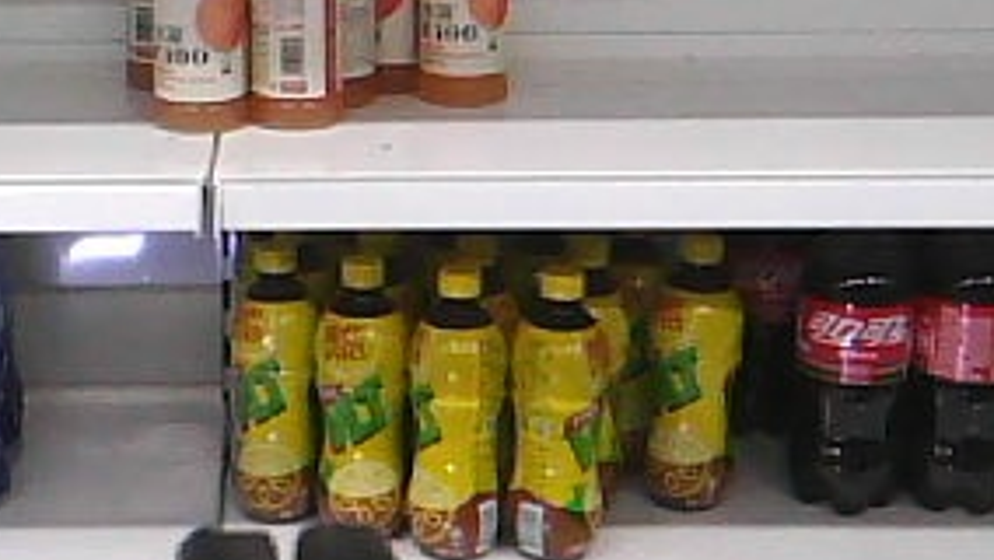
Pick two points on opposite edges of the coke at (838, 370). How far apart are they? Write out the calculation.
True span: about 7.1 cm
Edges: (800, 368), (905, 375)
Apparent span = sqrt((905 - 800)^2 + (375 - 368)^2) = 105 px
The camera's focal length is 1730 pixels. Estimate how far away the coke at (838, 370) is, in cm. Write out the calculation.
Distance = focal length * true span / apparent span = 1730 * 7.1 / 105 = 117.0 cm
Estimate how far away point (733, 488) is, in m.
1.279
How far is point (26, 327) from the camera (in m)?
1.453
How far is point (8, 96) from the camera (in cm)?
125.6
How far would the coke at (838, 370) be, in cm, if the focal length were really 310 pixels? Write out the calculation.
Distance = focal length * true span / apparent span = 310 * 7.1 / 105 = 21.0 cm
